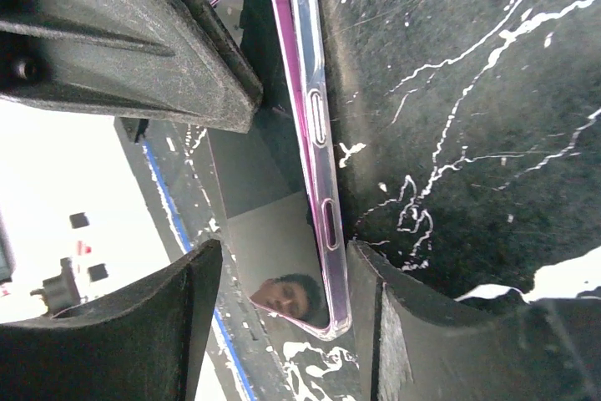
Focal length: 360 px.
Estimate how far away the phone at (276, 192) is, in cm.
16.7
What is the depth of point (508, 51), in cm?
9.3
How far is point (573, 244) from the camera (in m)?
0.092
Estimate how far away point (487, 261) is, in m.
0.111
